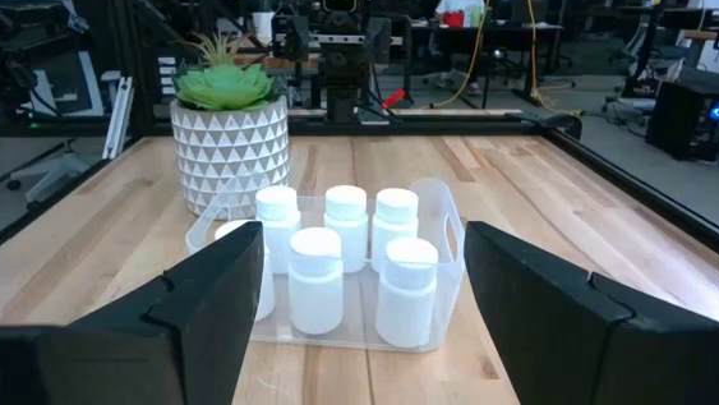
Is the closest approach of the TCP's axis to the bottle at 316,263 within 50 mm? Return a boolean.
false
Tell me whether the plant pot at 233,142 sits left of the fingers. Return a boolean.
true
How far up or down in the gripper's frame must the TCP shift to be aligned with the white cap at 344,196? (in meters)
0.08 m down
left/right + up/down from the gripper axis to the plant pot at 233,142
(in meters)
0.12 m left and 0.06 m down
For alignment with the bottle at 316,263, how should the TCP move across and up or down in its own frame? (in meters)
0.02 m left and 0.09 m down
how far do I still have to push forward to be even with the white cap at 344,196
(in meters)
~0.22 m
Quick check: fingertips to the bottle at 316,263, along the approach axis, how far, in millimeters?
~127 mm
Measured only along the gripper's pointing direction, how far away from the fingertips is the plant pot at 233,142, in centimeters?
~32 cm
